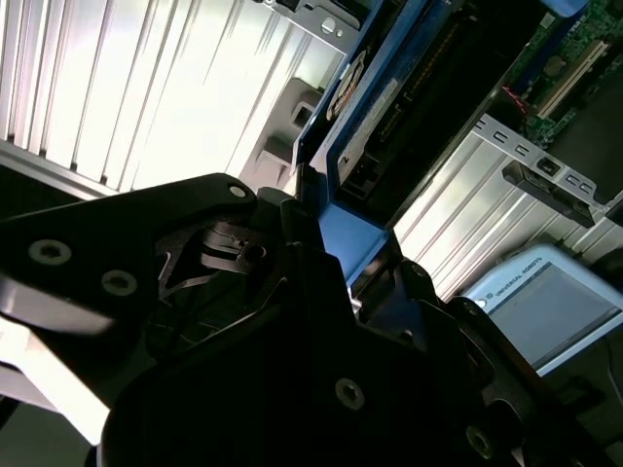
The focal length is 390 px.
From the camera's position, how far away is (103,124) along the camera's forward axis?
0.472 meters

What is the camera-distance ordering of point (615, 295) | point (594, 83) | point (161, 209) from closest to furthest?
1. point (161, 209)
2. point (594, 83)
3. point (615, 295)

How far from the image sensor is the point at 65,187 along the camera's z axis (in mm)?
514

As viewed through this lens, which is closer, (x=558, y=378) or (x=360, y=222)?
(x=360, y=222)

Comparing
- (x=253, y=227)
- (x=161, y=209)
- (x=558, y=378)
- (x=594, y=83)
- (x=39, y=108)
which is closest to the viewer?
(x=161, y=209)

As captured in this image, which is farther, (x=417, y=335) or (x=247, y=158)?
(x=247, y=158)

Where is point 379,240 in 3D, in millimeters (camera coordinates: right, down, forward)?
(24, 3, 133)

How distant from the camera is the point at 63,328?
0.065m

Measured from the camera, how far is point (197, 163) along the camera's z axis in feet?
1.627

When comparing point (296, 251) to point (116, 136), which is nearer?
point (296, 251)

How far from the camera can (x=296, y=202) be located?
4.99 inches

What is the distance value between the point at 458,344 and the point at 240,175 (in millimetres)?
434

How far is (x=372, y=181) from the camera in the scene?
0.133 meters

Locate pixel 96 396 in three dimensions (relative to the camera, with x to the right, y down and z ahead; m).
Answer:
(-0.034, 0.026, 0.061)

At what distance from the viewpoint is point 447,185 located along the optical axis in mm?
504

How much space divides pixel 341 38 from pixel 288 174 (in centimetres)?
24.1

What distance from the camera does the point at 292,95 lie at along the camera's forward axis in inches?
17.43

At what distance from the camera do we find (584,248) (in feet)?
1.798

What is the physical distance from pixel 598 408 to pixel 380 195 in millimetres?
2543

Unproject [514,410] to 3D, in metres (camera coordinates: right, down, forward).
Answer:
(0.054, 0.047, 0.100)

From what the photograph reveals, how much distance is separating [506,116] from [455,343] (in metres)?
0.258

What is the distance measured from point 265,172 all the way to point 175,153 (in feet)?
0.383

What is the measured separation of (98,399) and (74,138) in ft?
1.702
